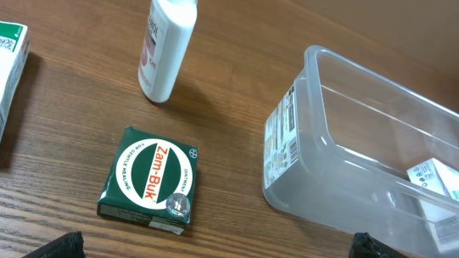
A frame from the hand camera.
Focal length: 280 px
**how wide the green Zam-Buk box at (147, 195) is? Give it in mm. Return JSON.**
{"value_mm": 60}

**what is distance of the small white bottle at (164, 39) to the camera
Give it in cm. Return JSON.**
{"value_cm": 21.1}

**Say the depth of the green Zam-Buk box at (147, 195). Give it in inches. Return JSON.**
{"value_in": 7.4}

